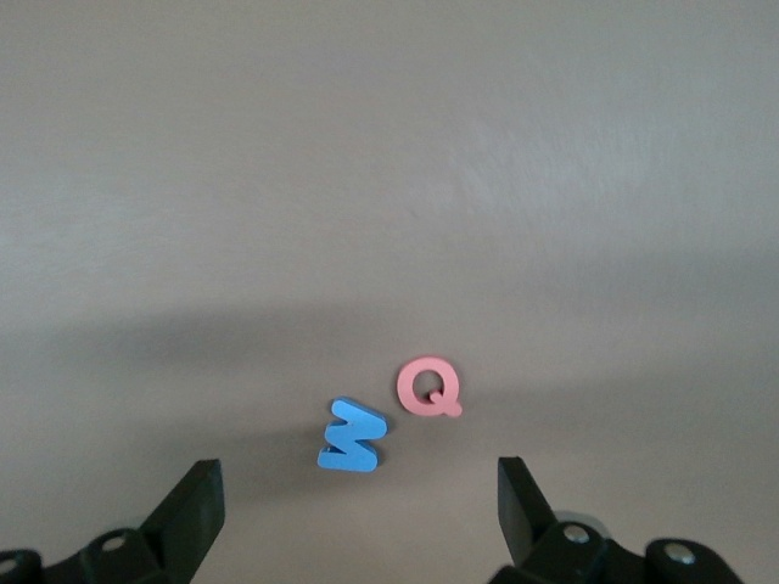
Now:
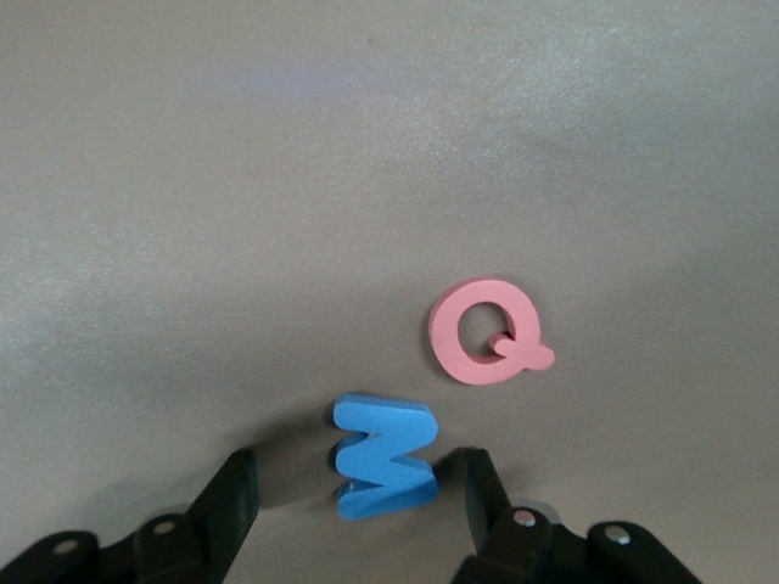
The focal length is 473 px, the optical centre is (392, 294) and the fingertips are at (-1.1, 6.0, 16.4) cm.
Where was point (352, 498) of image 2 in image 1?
[327, 455]
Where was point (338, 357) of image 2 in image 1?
[344, 375]
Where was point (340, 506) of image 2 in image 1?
[319, 458]
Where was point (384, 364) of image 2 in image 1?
[367, 387]
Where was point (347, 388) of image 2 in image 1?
[343, 393]
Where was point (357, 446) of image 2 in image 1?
[338, 427]
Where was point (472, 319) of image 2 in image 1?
[424, 377]
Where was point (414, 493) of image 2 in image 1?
[362, 463]
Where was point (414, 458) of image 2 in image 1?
[368, 443]
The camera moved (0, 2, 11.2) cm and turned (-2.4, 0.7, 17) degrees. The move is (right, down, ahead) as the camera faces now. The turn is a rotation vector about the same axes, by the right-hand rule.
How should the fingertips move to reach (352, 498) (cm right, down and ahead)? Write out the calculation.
Match in image 1: (327, 455)
Lens distortion: small
Without the rotation = (327, 455) rotated by (2.4, -0.7, -17) degrees = (369, 446)
Disparity in y = 446 - 498 = -52 px
Pixels from centre = 446 - 294 = 152 px
Depth = (focal length · move down - pixels from centre · move ahead) / disparity = (473 · 2 - 152 · 11.2) / (-52) = (946 - 1702.4) / (-52) = -756.4 / (-52) = 14.5 cm
Right of the camera = (x - centre x) · depth / focal length = (352 - 392) · 14.5 / 473 = -1.2 cm
Down from the camera = (y - centre y) · depth / focal length = (498 - 294) · 14.5 / 473 = 6.3 cm
From the fingertips = (right, down, depth) - fingertips = (-1.2, 6.3, 14.5) - (-1.1, 6.0, 16.4) = (-0.1, 0.3, -1.9) cm
Between the fingers? yes
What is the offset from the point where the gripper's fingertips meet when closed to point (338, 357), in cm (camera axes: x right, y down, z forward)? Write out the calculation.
Match in image 1: (344, 375)
Lens distortion: small
Without the rotation = (344, 375) rotated by (2.4, -0.7, -17) degrees = (361, 366)
Disparity in x = 361 - 338 = 23 px
Pixels from centre = 361 - 392 = -31 px
Depth = (focal length · move right - pixels from centre · move ahead) / disparity = (473 · 0 - (-31) · 11.2) / 23 = (0 - (-347.2)) / 23 = 347.2 / 23 = 15.1 cm
Right of the camera = (x - centre x) · depth / focal length = (338 - 392) · 15.1 / 473 = -1.7 cm
Down from the camera = (y - centre y) · depth / focal length = (357 - 294) · 15.1 / 473 = 2.0 cm
From the fingertips = (right, down, depth) - fingertips = (-1.7, 2.0, 15.1) - (-1.1, 6.0, 16.4) = (-0.6, -4.0, -1.3) cm
Between the fingers? no
